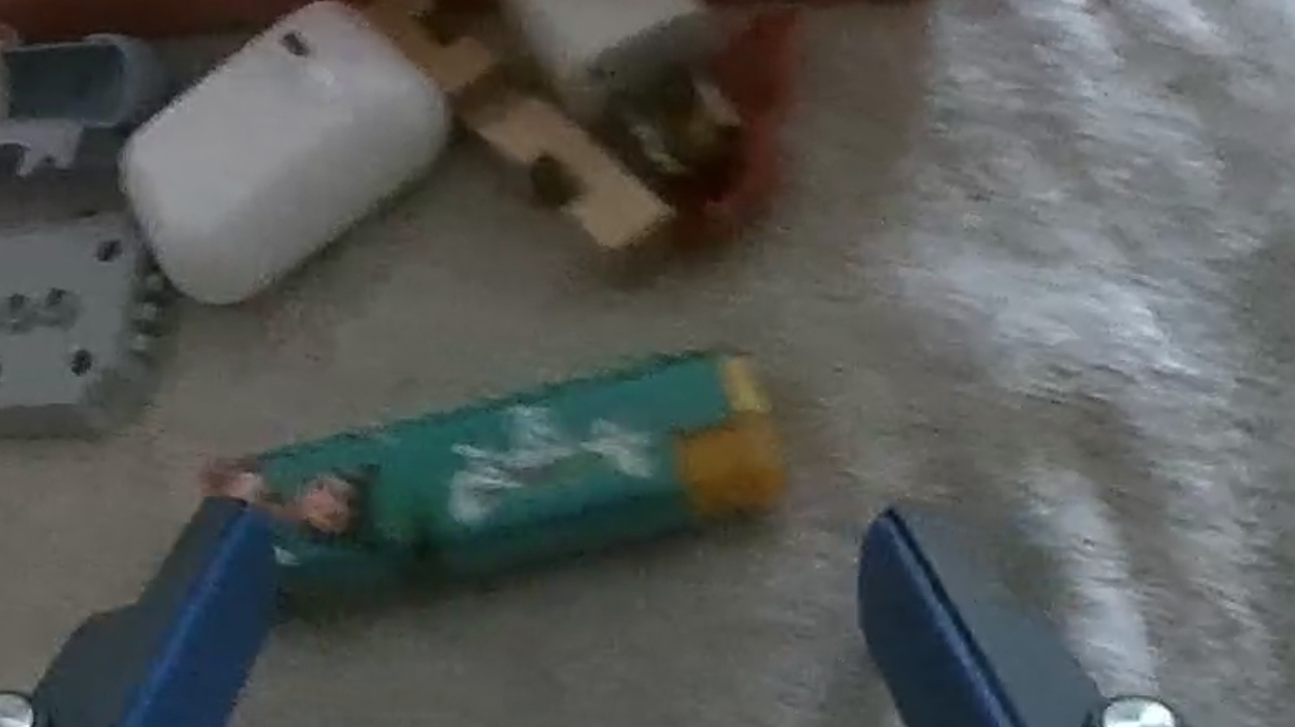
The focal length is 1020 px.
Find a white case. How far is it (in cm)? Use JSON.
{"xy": [312, 123], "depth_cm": 16.0}
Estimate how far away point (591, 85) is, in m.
0.154
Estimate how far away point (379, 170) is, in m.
0.162
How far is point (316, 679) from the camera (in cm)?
13.0
